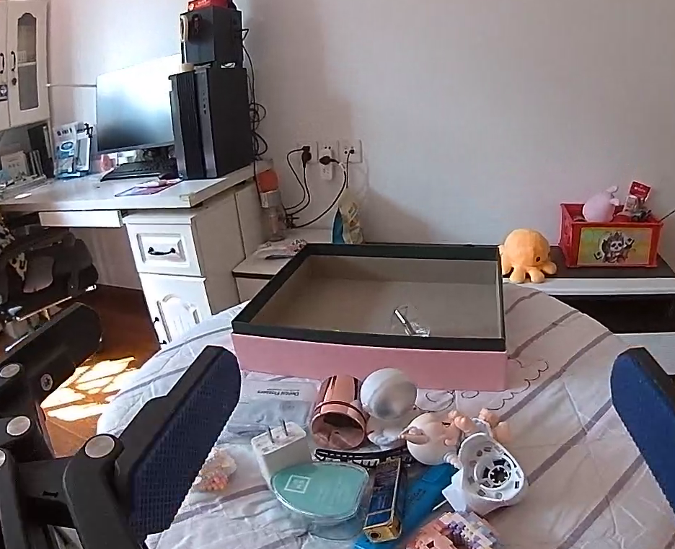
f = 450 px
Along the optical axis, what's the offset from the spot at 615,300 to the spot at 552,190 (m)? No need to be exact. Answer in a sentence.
I'd say 0.3 metres.

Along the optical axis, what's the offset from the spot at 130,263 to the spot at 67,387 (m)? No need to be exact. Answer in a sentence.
I'd say -0.6 metres.

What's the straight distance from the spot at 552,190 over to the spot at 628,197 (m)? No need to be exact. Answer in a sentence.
My estimate is 0.3 metres.

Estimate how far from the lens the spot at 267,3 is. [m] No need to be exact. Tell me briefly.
1.5 metres, roughly.

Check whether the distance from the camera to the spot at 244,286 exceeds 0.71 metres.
yes

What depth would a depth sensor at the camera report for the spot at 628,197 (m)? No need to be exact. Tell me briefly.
About 1.3 metres from the camera.

